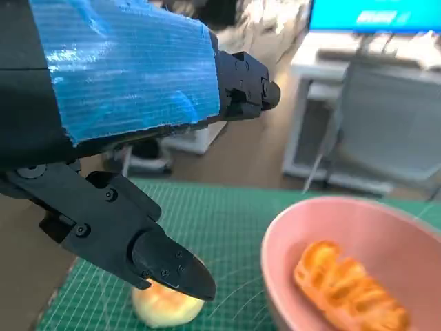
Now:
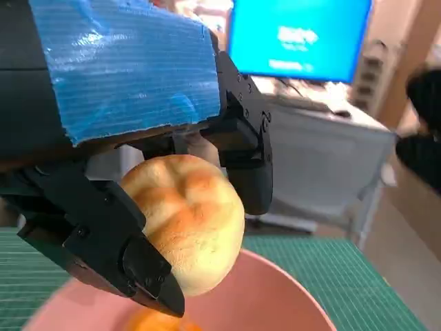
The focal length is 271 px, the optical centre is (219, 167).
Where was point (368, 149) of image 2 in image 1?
out of view
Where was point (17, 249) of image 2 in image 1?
[173, 200]
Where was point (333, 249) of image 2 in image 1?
[437, 211]
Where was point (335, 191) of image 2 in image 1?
[420, 153]
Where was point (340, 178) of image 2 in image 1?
[427, 141]
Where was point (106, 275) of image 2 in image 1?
on the gripper
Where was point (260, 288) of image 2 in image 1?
[392, 238]
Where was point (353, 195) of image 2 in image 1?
out of view
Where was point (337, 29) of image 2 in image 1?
out of view
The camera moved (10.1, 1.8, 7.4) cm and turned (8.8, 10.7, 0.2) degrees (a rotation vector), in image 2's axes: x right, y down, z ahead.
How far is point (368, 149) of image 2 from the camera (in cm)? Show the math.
In image 1: out of view, so can't triangulate
Estimated depth ≈ 90.9 cm
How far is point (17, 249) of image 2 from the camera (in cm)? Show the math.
In image 1: (173, 200)
Lens distortion: small
Corrected for the turn = (173, 200) rotated by (-8.8, -10.7, -0.2) degrees = (116, 247)
Disparity in x = 116 − 17 = 99 px
Pixels from centre = 116 − 219 = -103 px
Depth = (focal length × move right − pixels from centre × move ahead) / disparity = (271 × 10.1 − (-103) × 7.4) / 99 = (2737.1 − (-762.2)) / 99 = 3499.3 / 99 = 35.3 cm
